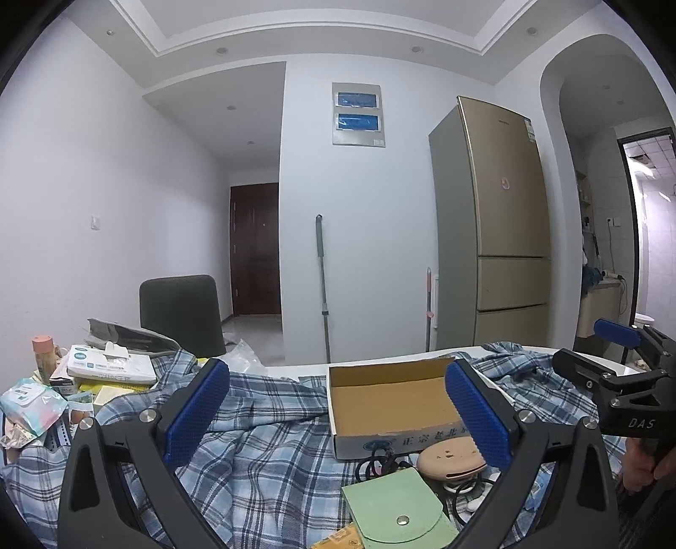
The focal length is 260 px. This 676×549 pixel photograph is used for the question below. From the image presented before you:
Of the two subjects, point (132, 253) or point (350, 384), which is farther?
point (132, 253)

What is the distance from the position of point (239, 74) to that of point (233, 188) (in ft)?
8.630

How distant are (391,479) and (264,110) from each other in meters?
2.793

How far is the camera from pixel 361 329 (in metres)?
1.515

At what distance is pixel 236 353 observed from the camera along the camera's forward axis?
0.459 m

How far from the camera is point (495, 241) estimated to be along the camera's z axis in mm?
1016

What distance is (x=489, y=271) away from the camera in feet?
3.385

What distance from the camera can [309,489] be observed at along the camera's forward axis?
20.0 centimetres

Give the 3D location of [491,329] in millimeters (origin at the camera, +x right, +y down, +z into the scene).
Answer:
(722, 207, 1061)

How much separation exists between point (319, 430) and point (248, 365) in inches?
7.05

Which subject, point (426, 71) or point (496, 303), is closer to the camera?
point (496, 303)

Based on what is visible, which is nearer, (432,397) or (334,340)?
(432,397)

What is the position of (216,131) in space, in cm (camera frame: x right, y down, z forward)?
(-140.4, -178.0, 239.4)

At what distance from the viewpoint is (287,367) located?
51.7cm

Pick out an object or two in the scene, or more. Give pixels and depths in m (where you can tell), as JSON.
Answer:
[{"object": "mop", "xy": [323, 286], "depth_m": 1.473}, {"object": "dark chair", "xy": [182, 313], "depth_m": 0.896}, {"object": "green snap pouch", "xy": [397, 507]}, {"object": "gold fridge", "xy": [499, 220], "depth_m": 1.004}, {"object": "pink-capped bottle", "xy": [42, 355]}, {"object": "blue plaid shirt", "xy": [262, 431], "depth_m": 0.282}]

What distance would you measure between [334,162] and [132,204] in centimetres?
159.5

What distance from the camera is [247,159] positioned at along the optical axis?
342.7cm

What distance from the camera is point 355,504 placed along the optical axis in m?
0.154
